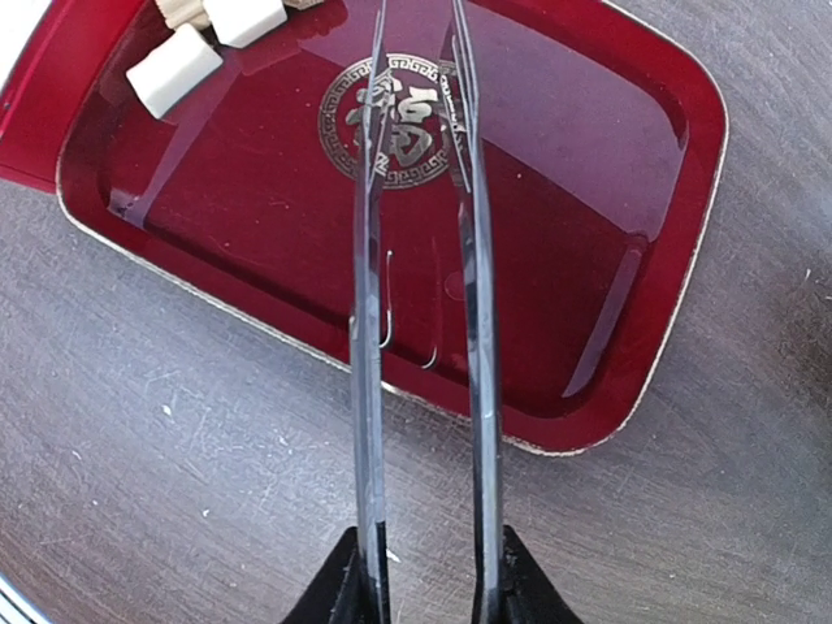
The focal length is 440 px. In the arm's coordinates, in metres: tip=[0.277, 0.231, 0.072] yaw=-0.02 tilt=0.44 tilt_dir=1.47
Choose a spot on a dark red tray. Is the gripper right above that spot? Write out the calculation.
Dark red tray: at (226, 194)
Where the gripper would land: (422, 462)
Error right in the picture: about -0.071 m
Error up in the picture: about 0.100 m
Picture right, in the arm's axes = (cos(yaw), sin(yaw)) = (cos(-0.02), sin(-0.02)) = (1.000, -0.020)
Picture up, in the arm's axes = (-sin(yaw), cos(yaw)) = (0.020, 1.000)
Move = error right * picture right + error up * picture up = -0.071 * (1.000, -0.020) + 0.100 * (0.020, 1.000) = (-0.069, 0.101) m
Target = tip + move = (0.277, 0.231) + (-0.069, 0.101) = (0.208, 0.332) m
Length of the move = sqrt((-0.069)^2 + 0.101^2) = 0.122 m
Lined up (within 0.02 m)? 0.122 >= 0.02, so no
